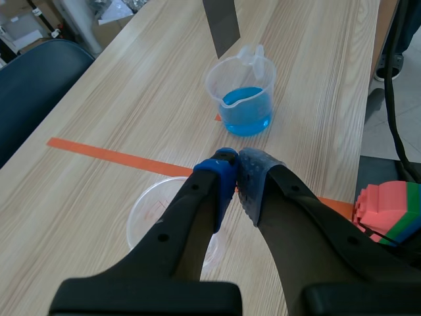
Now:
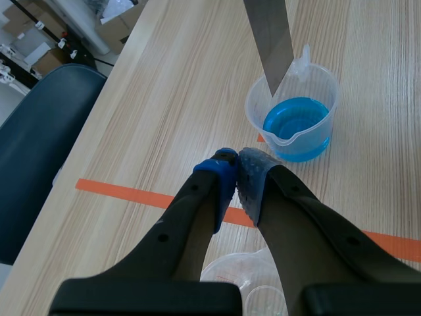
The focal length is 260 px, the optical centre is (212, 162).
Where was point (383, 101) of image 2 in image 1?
[315, 101]
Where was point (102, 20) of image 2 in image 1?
[99, 21]
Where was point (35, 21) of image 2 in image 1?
[33, 7]
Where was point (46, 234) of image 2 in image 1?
[8, 181]
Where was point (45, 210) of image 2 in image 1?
[12, 161]
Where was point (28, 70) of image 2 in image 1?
[15, 52]
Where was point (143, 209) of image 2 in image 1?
[107, 164]
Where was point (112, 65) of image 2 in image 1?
hidden
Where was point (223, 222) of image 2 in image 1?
[175, 177]
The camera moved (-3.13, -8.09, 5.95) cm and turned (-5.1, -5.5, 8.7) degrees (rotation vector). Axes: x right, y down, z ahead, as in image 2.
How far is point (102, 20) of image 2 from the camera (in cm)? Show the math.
Same point in image 1: (99, 21)
Lens distortion: small
Corrected for the turn = (99, 21) rotated by (5.1, 5.5, -8.7) degrees = (101, 14)
Shift in y = 14 − 20 = -6 px, too small to triangulate
Depth ≈ 197.1 cm
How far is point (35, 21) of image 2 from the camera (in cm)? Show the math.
Same point in image 1: (33, 7)
Lens distortion: small
Corrected for the turn = (33, 7) rotated by (5.1, 5.5, -8.7) degrees = (37, 13)
Shift in y = 13 − 21 = -8 px, too small to triangulate
Depth ≈ 155.4 cm
